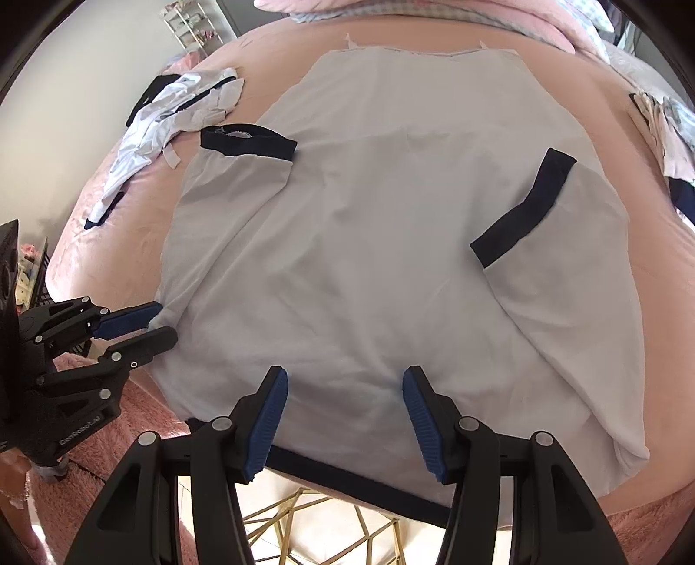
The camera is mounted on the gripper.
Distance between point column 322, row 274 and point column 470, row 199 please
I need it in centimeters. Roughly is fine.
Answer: Roughly 10cm in a straight line.
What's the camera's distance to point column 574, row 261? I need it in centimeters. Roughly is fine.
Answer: Depth: 10cm.
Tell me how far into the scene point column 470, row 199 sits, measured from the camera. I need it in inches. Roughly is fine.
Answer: Somewhere near 5in.
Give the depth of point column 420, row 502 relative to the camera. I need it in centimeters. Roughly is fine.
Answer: The camera is 9cm from point column 420, row 502.
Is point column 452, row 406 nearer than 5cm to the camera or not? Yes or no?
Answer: No
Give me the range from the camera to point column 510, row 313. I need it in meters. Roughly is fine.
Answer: It's 0.11m away.
